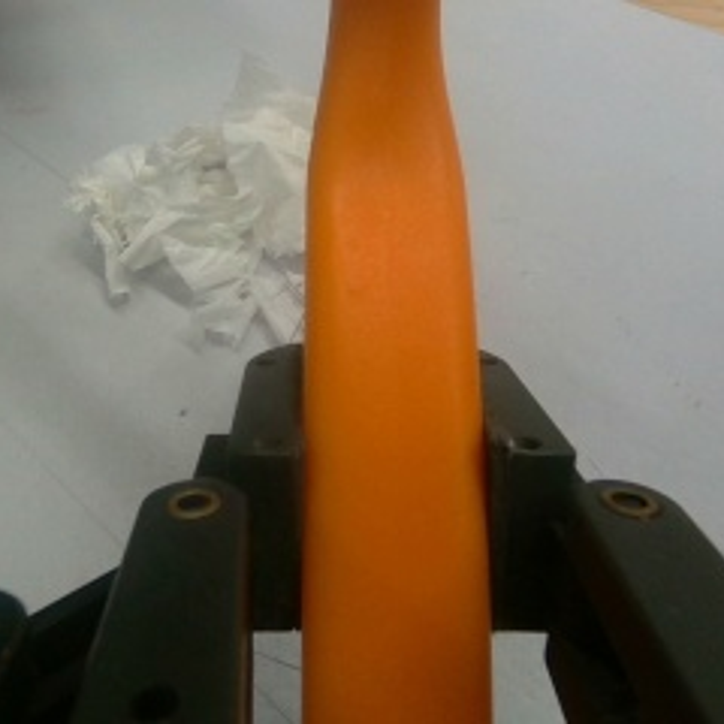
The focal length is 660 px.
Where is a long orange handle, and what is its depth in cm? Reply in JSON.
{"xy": [396, 616], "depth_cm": 7.4}
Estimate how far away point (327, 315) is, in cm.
8.8
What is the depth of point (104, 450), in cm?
22.2
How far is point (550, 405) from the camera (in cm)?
22.6
